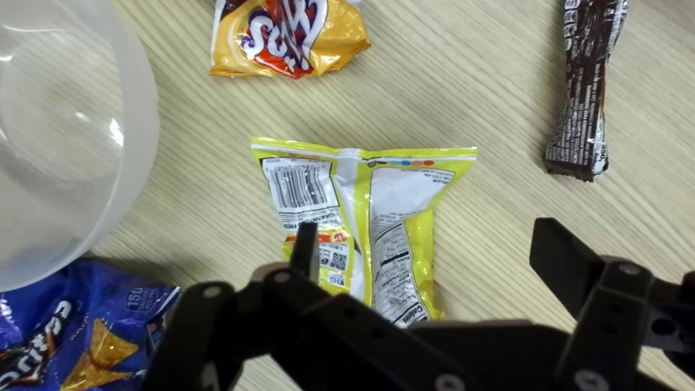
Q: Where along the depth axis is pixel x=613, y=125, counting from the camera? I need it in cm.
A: Close to 26.0 centimeters.
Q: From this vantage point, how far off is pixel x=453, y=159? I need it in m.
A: Estimated at 0.228 meters.
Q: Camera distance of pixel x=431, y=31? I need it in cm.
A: The camera is 25.8 centimeters from pixel x=431, y=31.
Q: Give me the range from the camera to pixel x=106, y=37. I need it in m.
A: I'd estimate 0.271 meters.
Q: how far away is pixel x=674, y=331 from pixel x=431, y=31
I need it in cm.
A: Just about 20.9 centimeters.
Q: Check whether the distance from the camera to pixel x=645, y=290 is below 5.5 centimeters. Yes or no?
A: no
